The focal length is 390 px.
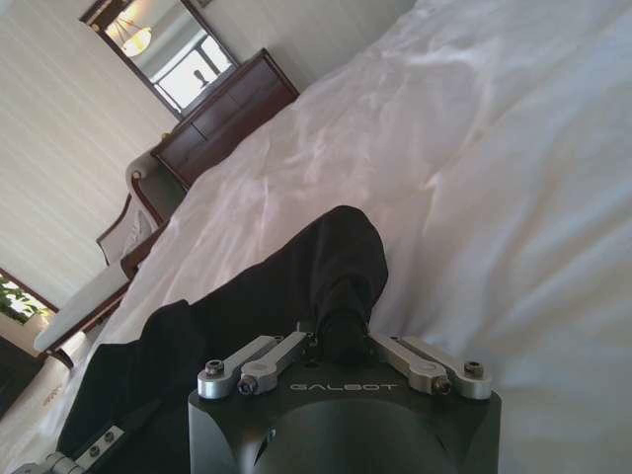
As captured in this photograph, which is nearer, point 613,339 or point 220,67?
point 613,339

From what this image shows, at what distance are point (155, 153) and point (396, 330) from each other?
118.23 inches

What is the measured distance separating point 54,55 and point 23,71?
285mm

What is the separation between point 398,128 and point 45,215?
385.2 cm

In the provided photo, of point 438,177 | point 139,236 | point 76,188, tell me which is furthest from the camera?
point 76,188

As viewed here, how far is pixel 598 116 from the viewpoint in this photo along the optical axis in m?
0.28

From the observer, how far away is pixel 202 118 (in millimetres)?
2843

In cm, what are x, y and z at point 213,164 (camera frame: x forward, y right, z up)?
(297.6, -74.9, 58.5)

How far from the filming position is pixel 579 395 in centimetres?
17.9

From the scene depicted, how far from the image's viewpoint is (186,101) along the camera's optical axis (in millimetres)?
3175

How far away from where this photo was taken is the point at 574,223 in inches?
9.26

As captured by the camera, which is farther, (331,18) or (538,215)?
(331,18)

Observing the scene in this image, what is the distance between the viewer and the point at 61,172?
3325 millimetres

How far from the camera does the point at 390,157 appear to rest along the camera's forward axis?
0.48 metres

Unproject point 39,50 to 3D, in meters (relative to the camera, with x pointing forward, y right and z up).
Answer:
(2.956, -2.095, 1.462)

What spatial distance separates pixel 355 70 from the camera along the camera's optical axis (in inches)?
45.98

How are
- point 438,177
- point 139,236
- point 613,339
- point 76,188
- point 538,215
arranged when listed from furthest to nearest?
point 76,188 → point 139,236 → point 438,177 → point 538,215 → point 613,339

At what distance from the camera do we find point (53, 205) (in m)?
3.42

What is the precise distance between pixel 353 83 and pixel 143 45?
2654mm

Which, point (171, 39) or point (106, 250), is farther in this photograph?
point (106, 250)

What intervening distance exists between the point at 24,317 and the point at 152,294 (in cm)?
495.6

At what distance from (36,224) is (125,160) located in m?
1.05

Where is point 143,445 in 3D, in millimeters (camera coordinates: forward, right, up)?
(243, -106, -130)
